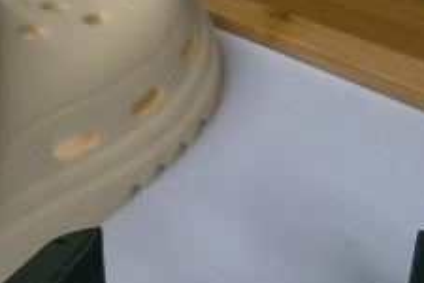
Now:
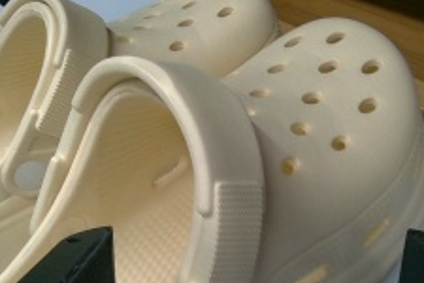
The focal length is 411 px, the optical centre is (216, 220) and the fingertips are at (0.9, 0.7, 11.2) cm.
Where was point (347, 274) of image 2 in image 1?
[123, 146]
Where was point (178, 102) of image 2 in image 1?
out of view
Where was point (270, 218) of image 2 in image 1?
out of view
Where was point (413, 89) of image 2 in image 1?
out of view
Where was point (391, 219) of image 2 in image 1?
[164, 95]
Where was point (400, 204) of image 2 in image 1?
[172, 81]
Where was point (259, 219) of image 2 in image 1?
out of view
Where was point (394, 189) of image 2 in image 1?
[158, 64]
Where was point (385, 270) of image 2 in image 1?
[168, 147]
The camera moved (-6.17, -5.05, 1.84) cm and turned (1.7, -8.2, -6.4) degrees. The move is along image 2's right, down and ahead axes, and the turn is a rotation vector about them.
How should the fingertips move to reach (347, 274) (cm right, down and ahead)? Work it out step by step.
Match in image 1: (123, 146)
Lens distortion: small
Corrected for the turn = (123, 146) rotated by (-1.7, 8.2, 6.4) degrees = (191, 153)
Parallax in x = 191 − 347 = -156 px
Pixels from centre = 191 − 216 = -25 px
Depth = (focal length × move right − pixels from centre × move ahead) ÷ parallax = (411 × (-6.17) − (-25) × 1.84) ÷ (-156) = (-2535.87 − (-46)) ÷ (-156) = -2489.87 ÷ (-156) = 16.0 cm
Right of the camera = (x − centre x) × depth ÷ focal length = (347 − 216) × 16.0 ÷ 411 = 5.1 cm
Down from the camera = (y − centre y) × depth ÷ focal length = (274 − 220) × 16.0 ÷ 411 = 2.1 cm
Offset = (right, down, depth) − fingertips = (5.1, 2.1, 16.0) − (0.9, 0.7, 11.2) = (4.2, 1.4, 4.8) cm
If I closed now, would that point be between the fingertips? no
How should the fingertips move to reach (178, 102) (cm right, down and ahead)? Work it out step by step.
Match in image 1: out of view, so can't triangulate
Estimated depth ≈ 11.0 cm
Right of the camera = (x − centre x) × depth ÷ focal length = (178 − 216) × 11.0 ÷ 411 = -1.0 cm
Down from the camera = (y − centre y) × depth ÷ focal length = (102 − 220) × 11.0 ÷ 411 = -3.2 cm
Offset = (right, down, depth) − fingertips = (-1.0, -3.2, 11.0) − (0.9, 0.7, 11.2) = (-1.9, -3.9, -0.2) cm
If I closed now, would that point be between the fingertips? no
